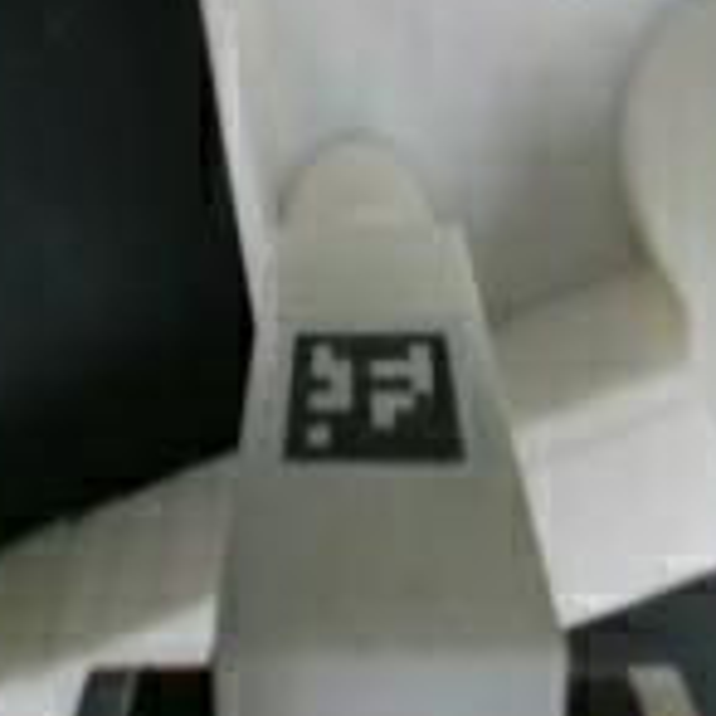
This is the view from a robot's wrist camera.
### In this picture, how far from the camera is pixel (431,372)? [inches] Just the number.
3.4

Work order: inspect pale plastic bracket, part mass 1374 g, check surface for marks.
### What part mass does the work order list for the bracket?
1374 g

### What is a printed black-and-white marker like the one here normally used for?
It lets a camera identify something and work out its position and orientation.

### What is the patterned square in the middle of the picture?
A fiducial marker tag

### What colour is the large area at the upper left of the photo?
Black

